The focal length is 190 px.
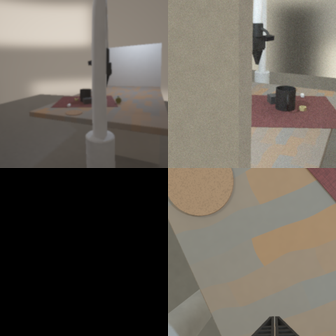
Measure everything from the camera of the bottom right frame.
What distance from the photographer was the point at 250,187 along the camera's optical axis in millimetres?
237

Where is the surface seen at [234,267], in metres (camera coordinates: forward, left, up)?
(0.252, 0.023, -0.021)

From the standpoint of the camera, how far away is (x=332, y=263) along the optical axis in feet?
0.770

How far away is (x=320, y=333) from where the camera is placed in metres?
0.248

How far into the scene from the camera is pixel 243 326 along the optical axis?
260 mm

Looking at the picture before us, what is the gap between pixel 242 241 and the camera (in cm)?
24.7

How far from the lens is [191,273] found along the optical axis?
125.0 centimetres

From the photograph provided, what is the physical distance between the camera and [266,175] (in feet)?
0.764

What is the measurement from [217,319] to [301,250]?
148mm

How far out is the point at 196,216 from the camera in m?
0.251

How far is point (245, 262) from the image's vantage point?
24.9 cm

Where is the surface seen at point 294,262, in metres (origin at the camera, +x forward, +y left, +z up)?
(0.241, -0.056, -0.014)

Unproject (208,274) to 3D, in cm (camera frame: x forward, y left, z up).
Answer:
(25.8, 5.7, -3.0)
